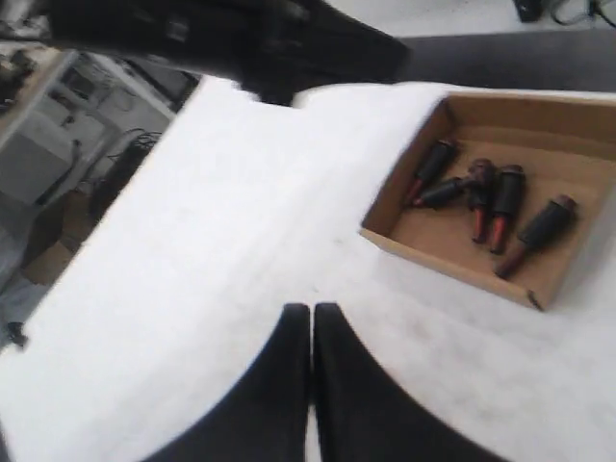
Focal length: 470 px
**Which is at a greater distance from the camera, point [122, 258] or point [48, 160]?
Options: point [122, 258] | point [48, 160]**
point [48, 160]

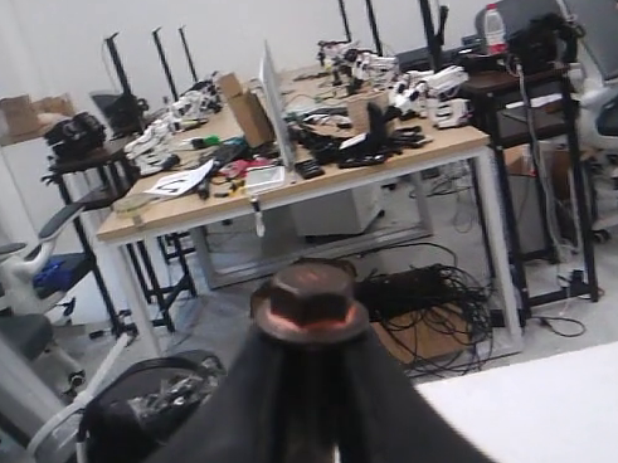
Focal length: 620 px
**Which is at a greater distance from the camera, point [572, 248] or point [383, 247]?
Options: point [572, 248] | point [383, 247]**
point [383, 247]

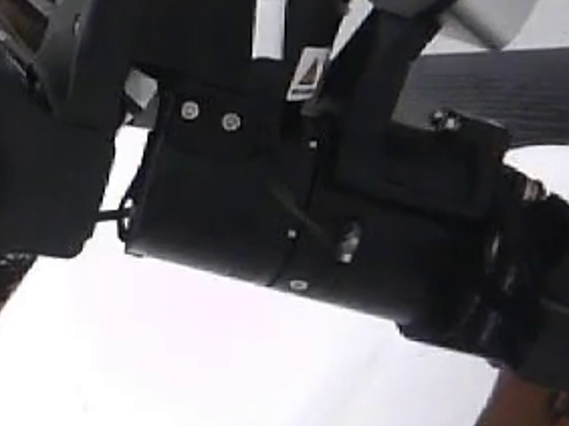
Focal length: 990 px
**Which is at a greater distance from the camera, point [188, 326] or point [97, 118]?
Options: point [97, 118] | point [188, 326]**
point [188, 326]

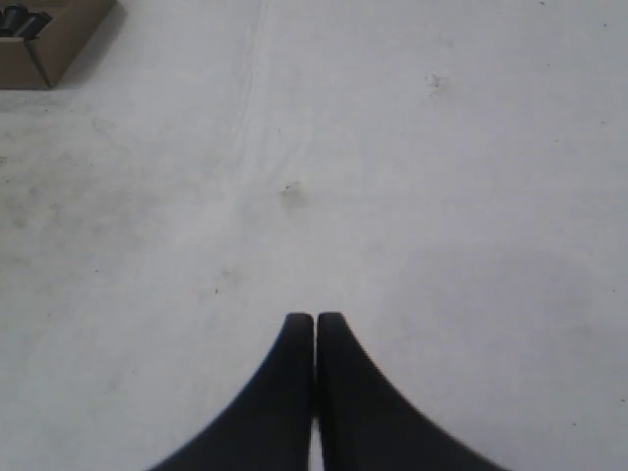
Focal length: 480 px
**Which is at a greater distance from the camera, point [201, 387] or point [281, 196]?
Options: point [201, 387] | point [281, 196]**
point [281, 196]

